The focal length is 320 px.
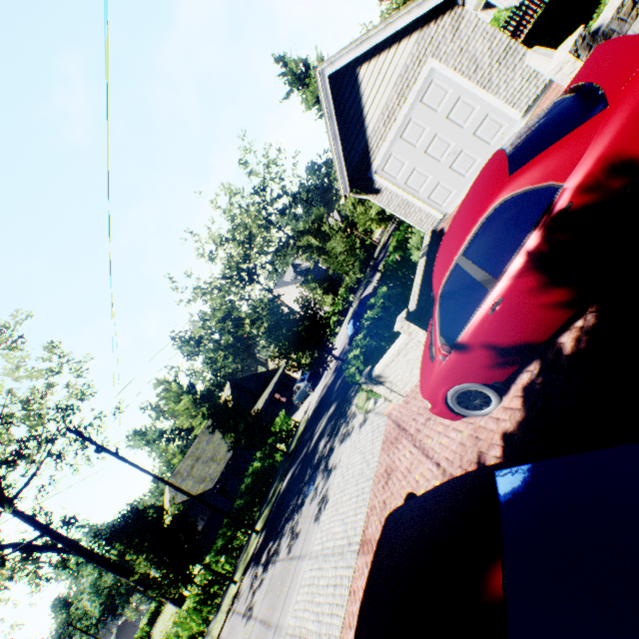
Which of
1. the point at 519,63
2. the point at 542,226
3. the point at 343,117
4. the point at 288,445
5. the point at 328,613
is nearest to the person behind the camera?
the point at 542,226

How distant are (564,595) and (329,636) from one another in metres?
8.18

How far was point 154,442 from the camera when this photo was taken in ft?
241

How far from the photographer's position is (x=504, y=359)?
403 centimetres

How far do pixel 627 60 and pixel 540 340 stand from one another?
2.64m

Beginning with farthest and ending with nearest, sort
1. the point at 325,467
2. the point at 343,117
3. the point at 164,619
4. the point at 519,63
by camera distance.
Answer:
the point at 164,619, the point at 325,467, the point at 343,117, the point at 519,63

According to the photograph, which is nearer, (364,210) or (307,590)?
(307,590)

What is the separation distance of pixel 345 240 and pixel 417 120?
972 cm

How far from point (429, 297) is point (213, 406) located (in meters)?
16.6

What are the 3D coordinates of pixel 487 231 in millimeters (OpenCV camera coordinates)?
(1801, -946, 3420)

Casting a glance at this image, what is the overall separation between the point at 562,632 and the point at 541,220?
3136mm

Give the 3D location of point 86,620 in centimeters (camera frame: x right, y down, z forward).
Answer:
(-4490, 5797, 6153)

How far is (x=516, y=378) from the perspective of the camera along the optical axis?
171 inches

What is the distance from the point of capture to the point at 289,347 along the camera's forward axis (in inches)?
558

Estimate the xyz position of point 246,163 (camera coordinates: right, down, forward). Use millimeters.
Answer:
(-8506, -18111, 37031)

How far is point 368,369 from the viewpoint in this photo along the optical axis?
9.51 metres

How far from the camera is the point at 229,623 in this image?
1428 cm

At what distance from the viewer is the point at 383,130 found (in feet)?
33.1

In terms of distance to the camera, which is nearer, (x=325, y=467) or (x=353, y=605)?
(x=353, y=605)

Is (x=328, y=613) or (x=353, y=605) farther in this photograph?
(x=328, y=613)

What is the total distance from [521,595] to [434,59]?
1124 cm

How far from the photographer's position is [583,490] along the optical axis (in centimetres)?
127

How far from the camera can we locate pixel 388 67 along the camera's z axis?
908 centimetres
